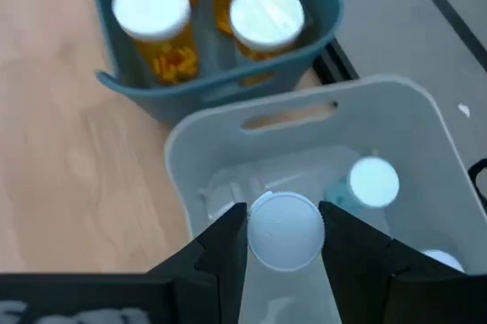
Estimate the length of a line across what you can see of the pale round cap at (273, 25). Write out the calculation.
True size ≈ 4.3 cm
Edge pixels: (231, 25), (303, 25)
Size in pixels = 303 − 231 = 72 px
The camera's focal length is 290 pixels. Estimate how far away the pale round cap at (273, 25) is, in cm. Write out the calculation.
Depth = focal length × true size / size in pixels = 290 × 4.3 / 72 = 17.3 cm
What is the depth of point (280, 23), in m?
0.173
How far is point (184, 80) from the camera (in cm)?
23.1
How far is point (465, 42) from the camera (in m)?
1.263
